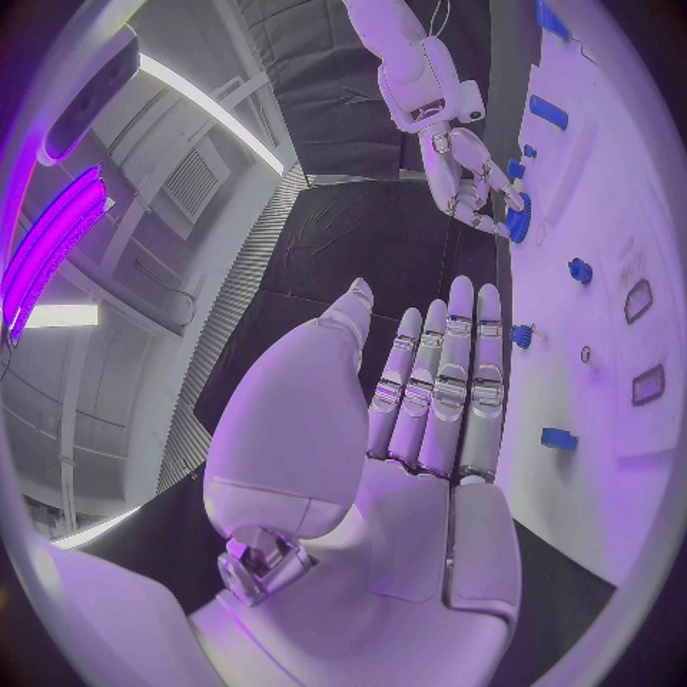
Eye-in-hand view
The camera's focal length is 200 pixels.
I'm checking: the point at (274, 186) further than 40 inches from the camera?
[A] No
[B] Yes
B

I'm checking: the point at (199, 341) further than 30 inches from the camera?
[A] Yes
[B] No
A

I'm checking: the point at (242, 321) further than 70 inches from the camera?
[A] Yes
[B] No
B

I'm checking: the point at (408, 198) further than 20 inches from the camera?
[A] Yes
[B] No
A

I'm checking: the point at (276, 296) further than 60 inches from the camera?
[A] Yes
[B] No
B

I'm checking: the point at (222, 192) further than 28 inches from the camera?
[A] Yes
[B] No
A

